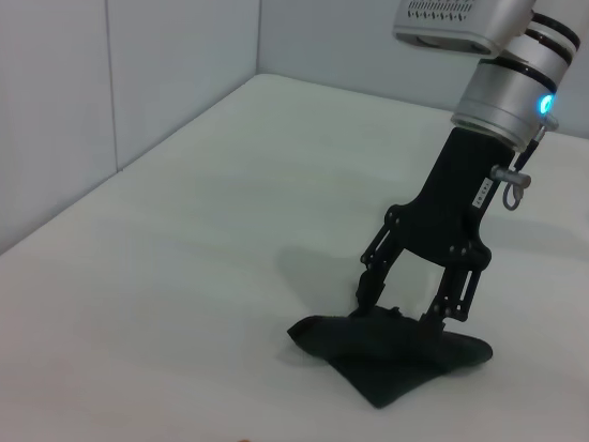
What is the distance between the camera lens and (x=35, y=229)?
620 mm

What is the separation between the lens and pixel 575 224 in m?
0.73

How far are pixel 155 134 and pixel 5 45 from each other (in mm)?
271

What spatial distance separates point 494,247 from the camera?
26.48 inches

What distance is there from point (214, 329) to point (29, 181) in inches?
8.90

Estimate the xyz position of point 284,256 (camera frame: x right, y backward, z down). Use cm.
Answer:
(-1.0, -62.1, 3.4)

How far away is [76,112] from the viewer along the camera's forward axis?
0.63 meters

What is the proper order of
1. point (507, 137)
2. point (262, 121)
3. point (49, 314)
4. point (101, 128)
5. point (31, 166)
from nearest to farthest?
1. point (507, 137)
2. point (49, 314)
3. point (31, 166)
4. point (101, 128)
5. point (262, 121)

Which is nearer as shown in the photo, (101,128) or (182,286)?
(182,286)

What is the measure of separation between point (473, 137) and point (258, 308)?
0.23 meters

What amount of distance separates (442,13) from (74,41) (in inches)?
13.81

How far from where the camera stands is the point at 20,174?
58.1 cm

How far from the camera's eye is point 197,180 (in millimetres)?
729

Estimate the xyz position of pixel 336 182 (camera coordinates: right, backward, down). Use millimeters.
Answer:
(49, -758, -45)

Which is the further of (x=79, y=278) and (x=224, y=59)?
(x=224, y=59)

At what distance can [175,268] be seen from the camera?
587 mm

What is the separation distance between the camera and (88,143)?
66.1cm
